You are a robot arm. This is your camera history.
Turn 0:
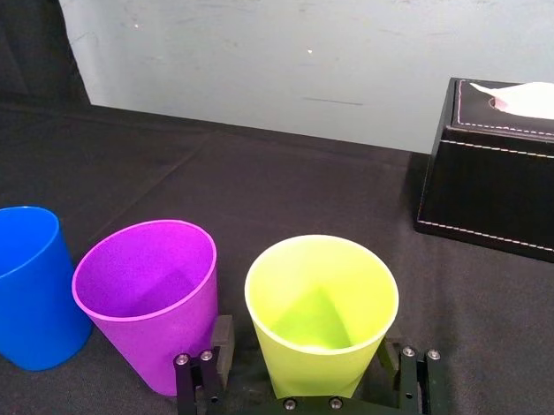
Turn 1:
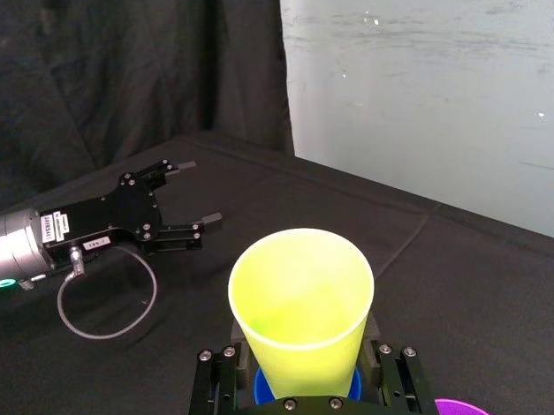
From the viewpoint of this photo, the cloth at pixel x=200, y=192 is 0.580 meters away.
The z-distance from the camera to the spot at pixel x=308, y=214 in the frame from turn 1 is 0.491 meters.
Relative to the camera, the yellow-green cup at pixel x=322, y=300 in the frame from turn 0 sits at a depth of 0.187 meters.
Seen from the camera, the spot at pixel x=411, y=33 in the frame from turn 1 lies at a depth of 0.656 meters.
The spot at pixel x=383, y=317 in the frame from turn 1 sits 0.334 meters from the camera.
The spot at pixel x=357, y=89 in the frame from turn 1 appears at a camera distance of 0.803 meters.
